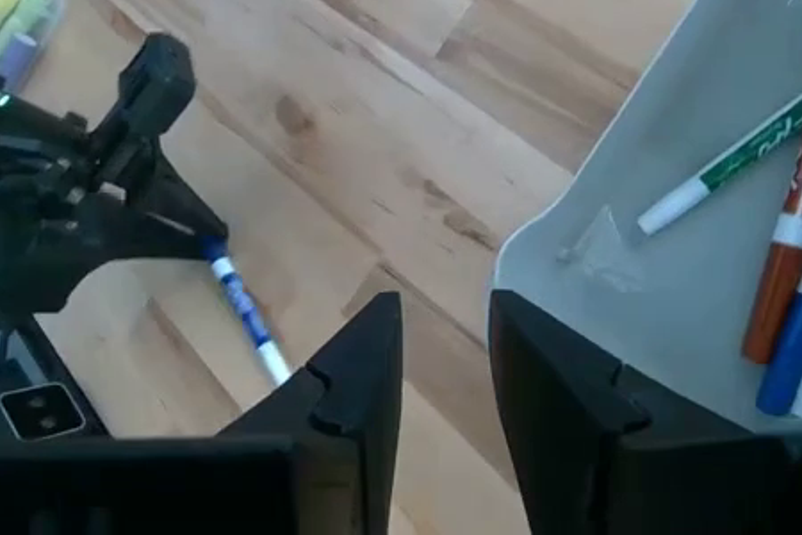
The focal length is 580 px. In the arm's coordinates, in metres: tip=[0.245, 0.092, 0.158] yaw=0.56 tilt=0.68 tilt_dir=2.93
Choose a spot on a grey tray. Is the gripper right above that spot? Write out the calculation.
Grey tray: at (653, 284)
Spot straight below the gripper: (610, 290)
Offset right in the picture ≈ 0.018 m
Offset up in the picture ≈ 0.003 m
Picture right, in the arm's axes = (cos(yaw), sin(yaw)) = (cos(0.56), sin(0.56)) = (0.847, 0.531)
Picture up, in the arm's axes = (-sin(yaw), cos(yaw)) = (-0.531, 0.847)
Move = offset right * picture right + offset up * picture up = 0.018 * (0.847, 0.531) + 0.003 * (-0.531, 0.847) = (0.014, 0.012) m
New position = tip + move = (0.245, 0.092) + (0.014, 0.012) = (0.259, 0.104) m
Length of the move = sqrt(0.014^2 + 0.012^2) = 0.018 m
Lined up (within 0.02 m)? 0.018 < 0.02, so yes
